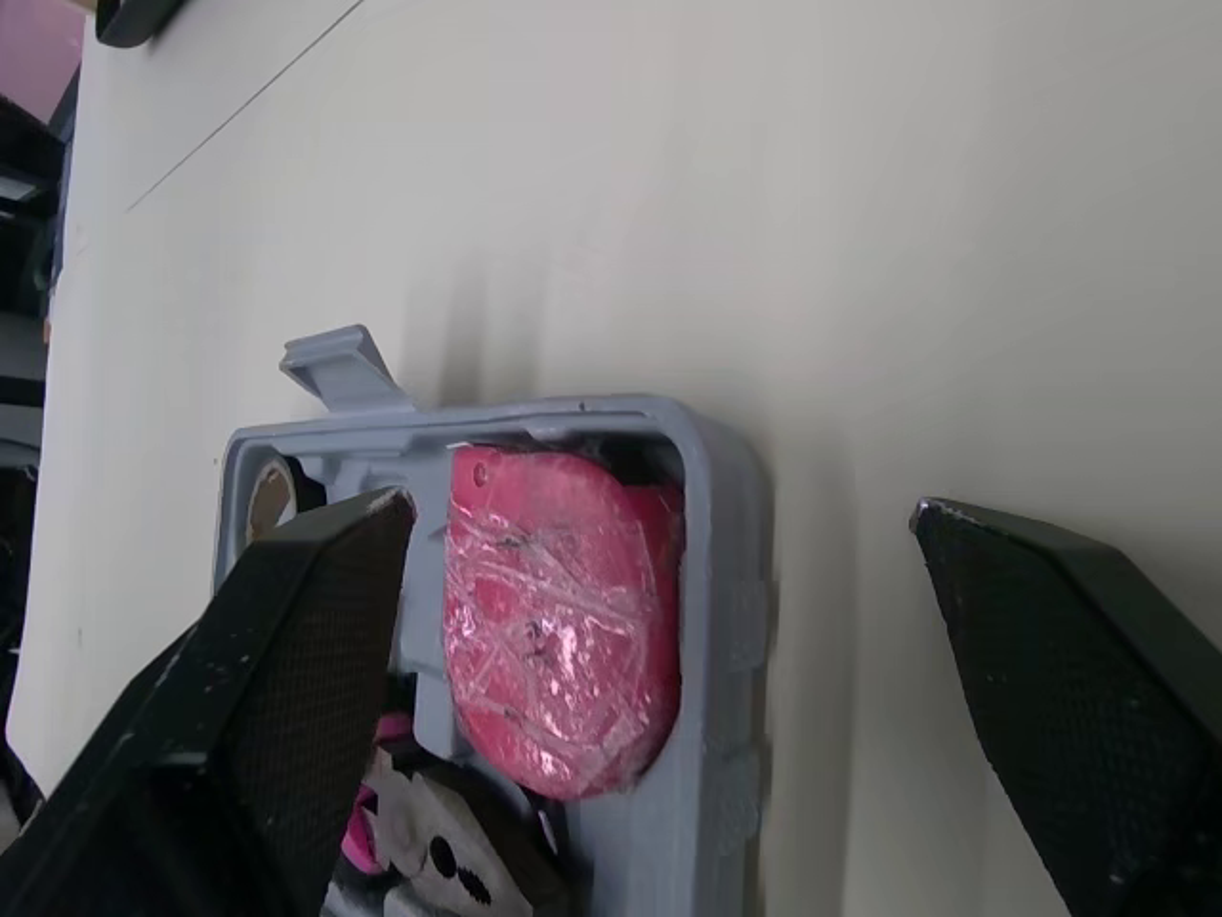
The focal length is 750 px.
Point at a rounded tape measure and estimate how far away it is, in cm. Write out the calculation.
Location: (558, 640)
Edges: (557, 799), (566, 453)
Size in the image = sqrt((566 - 557)**2 + (799 - 453)**2) = 346 px
Physical size ~ 5.4 cm
Distance from the camera = focal length * physical size / size in the image = 750 * 5.4 / 346 = 11.7 cm
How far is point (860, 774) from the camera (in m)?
0.10
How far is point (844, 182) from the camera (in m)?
0.11
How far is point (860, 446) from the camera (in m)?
0.10
